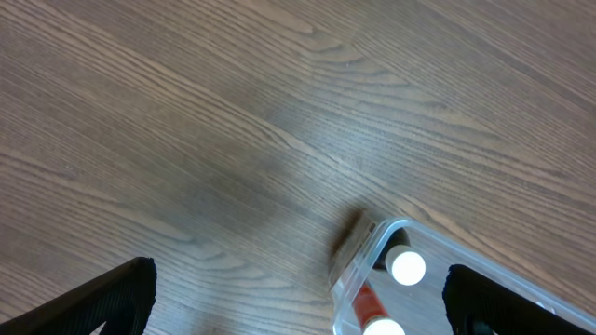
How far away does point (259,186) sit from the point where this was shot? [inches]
Approximately 14.1 in
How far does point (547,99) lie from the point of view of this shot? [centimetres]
Approximately 37.7 cm
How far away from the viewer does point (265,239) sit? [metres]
Approximately 0.363 m
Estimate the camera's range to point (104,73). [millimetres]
Approximately 336 mm
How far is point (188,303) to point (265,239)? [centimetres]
Approximately 12.1 cm
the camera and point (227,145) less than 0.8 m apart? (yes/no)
Yes
